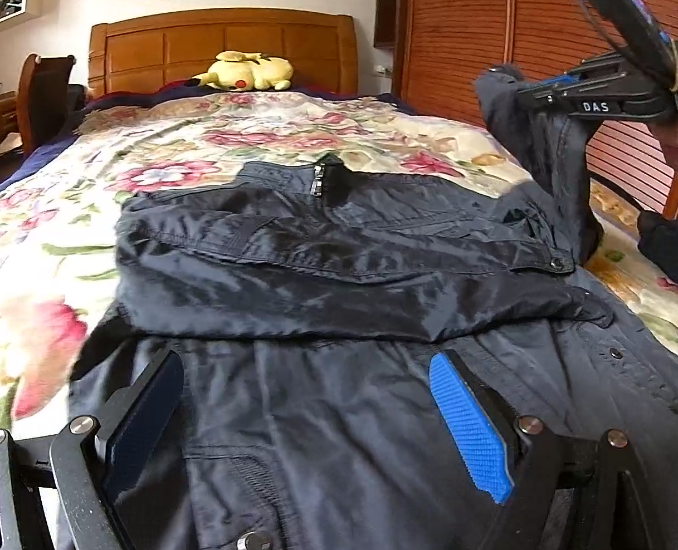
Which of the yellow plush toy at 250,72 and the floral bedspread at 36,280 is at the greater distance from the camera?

the yellow plush toy

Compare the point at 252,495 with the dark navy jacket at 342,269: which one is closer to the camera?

the point at 252,495

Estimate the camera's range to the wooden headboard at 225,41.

about 130.3 centimetres

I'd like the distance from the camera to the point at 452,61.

about 109.0 centimetres

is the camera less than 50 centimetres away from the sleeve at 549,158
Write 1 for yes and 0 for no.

1

